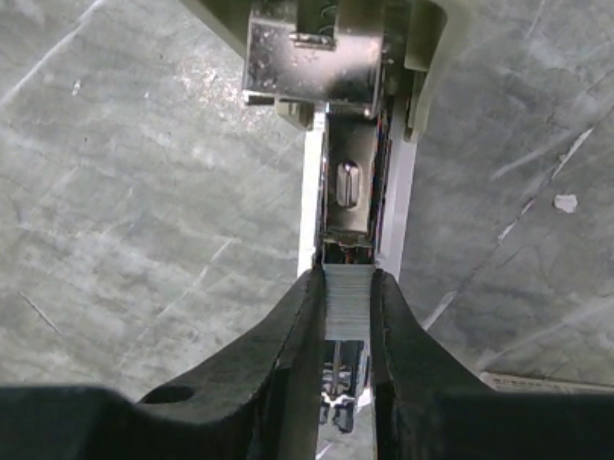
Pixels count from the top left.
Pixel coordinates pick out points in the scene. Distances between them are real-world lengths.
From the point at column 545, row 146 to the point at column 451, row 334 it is 66 mm.
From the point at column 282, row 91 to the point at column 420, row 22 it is 28 mm.
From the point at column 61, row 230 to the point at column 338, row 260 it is 95 mm.
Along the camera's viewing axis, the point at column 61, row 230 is 192 mm out.
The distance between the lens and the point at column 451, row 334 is 187 mm.
